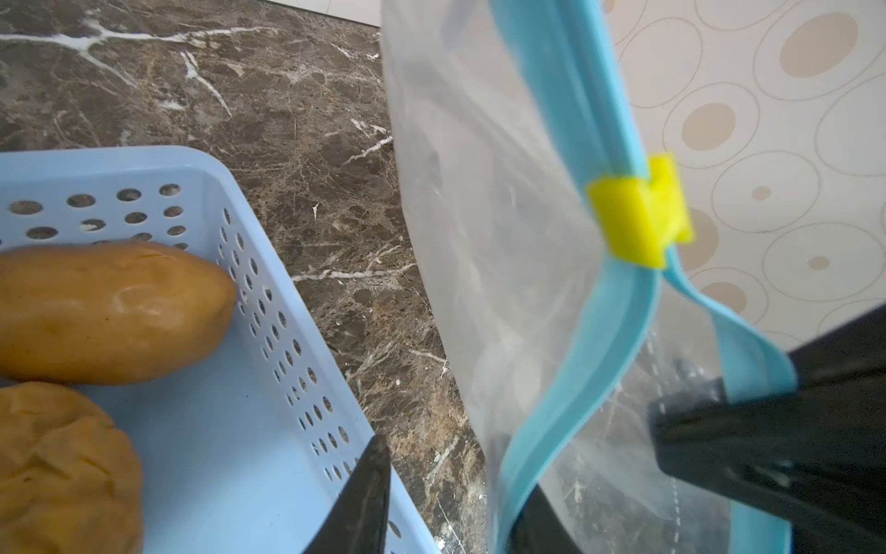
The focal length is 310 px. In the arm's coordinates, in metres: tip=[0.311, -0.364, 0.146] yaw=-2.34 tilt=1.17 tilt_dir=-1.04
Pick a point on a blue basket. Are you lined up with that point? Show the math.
Blue basket: pixel (250, 431)
Where the gripper would land if lowered straight down: (332, 480)
Error right in the image ≈ -0.047 m
Error up in the image ≈ 0.021 m
Image right, in the arm's axes = (cos(yaw), sin(yaw)) = (cos(-2.34), sin(-2.34)) = (-0.696, -0.718)
Image up, in the arm's axes = (-sin(yaw), cos(yaw)) = (0.718, -0.696)
Move = error right · image right + error up · image up = -0.047 · (-0.696, -0.718) + 0.021 · (0.718, -0.696) = (0.048, 0.019) m
Target = tip + move = (0.311, -0.364) + (0.048, 0.019) = (0.359, -0.345) m
Length of the move = √(0.048² + 0.019²) = 0.052 m
Lined up (within 0.02 m)? 0.052 ≥ 0.02, so no
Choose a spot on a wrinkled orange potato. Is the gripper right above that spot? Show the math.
Wrinkled orange potato: pixel (84, 502)
Where the gripper would land if lowered straight down: (332, 480)
Error right in the image ≈ -0.093 m
Error up in the image ≈ -0.012 m
Image right, in the arm's axes = (cos(yaw), sin(yaw)) = (cos(-2.34), sin(-2.34)) = (-0.696, -0.718)
Image up, in the arm's axes = (-sin(yaw), cos(yaw)) = (0.718, -0.696)
Move = error right · image right + error up · image up = -0.093 · (-0.696, -0.718) + (-0.012) · (0.718, -0.696) = (0.056, 0.075) m
Target = tip + move = (0.311, -0.364) + (0.056, 0.075) = (0.367, -0.289) m
Length of the move = √(0.056² + 0.075²) = 0.094 m
Lined up (within 0.02 m)? 0.094 ≥ 0.02, so no
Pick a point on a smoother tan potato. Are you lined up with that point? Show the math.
Smoother tan potato: pixel (115, 312)
Where the gripper would land if lowered straight down: (332, 480)
Error right in the image ≈ -0.111 m
Error up in the image ≈ 0.048 m
Image right, in the arm's axes = (cos(yaw), sin(yaw)) = (cos(-2.34), sin(-2.34)) = (-0.696, -0.718)
Image up, in the arm's axes = (-sin(yaw), cos(yaw)) = (0.718, -0.696)
Move = error right · image right + error up · image up = -0.111 · (-0.696, -0.718) + 0.048 · (0.718, -0.696) = (0.112, 0.046) m
Target = tip + move = (0.311, -0.364) + (0.112, 0.046) = (0.423, -0.318) m
Length of the move = √(0.112² + 0.046²) = 0.121 m
Lined up (within 0.02 m)? 0.121 ≥ 0.02, so no
